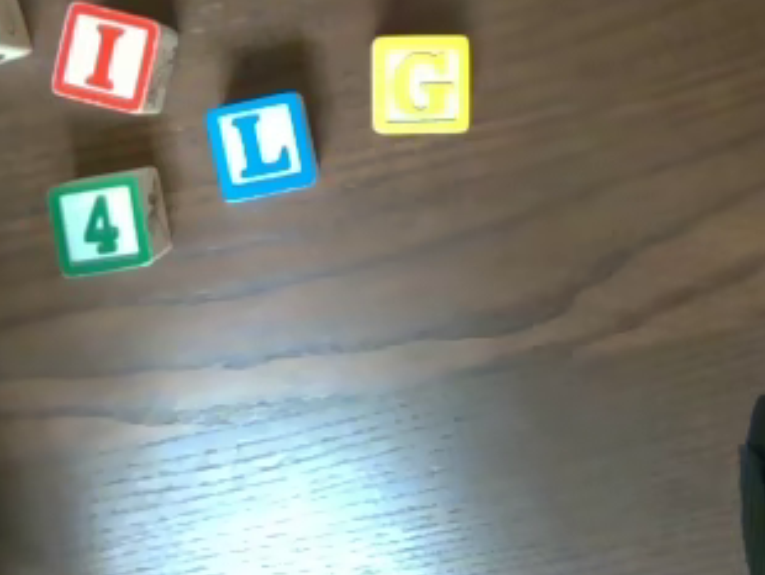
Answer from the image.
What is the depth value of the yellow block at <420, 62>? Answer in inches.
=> 9.9 inches
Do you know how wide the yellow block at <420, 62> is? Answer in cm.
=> 3.0 centimeters
